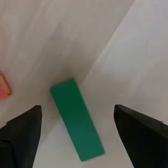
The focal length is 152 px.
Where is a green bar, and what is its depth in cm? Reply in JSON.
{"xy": [76, 118], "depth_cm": 14.2}
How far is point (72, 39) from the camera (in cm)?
14.4
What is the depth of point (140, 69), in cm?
14.8
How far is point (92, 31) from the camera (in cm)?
14.4
